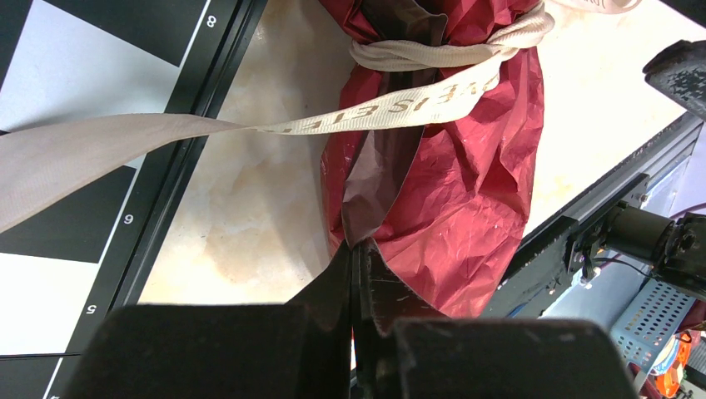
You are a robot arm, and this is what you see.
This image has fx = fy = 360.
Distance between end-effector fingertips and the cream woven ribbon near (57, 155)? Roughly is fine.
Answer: 4 in.
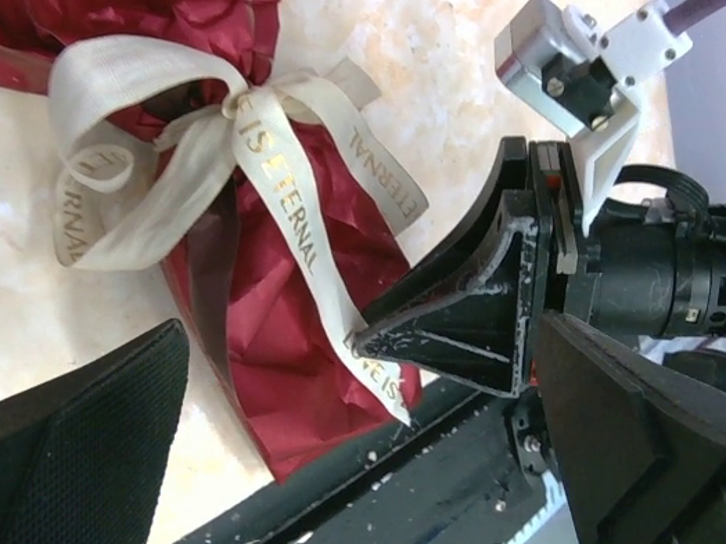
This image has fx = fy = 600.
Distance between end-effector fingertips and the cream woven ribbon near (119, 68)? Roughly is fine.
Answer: 4 in.
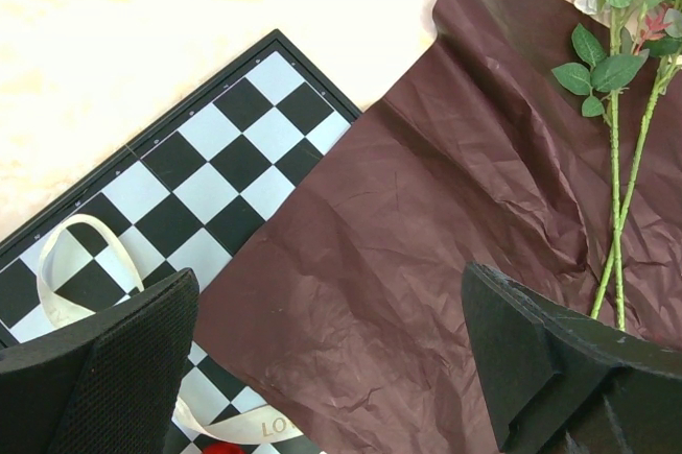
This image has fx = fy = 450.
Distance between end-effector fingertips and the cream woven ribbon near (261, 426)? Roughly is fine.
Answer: 8 in.
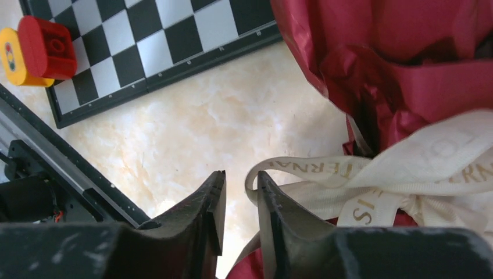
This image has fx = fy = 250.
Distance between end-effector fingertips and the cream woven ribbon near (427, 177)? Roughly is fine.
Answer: 4 in.
